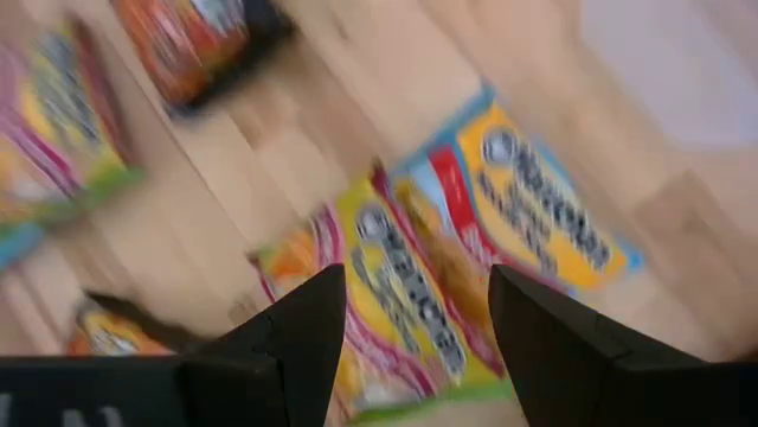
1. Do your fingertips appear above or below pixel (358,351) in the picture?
above
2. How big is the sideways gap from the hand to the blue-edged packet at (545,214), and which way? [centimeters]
right: 8
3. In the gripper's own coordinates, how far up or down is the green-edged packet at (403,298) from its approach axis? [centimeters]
down: 5
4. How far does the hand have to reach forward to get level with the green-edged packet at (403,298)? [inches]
3
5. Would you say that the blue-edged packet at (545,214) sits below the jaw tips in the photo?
no
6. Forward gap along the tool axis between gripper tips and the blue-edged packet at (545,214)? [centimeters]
10
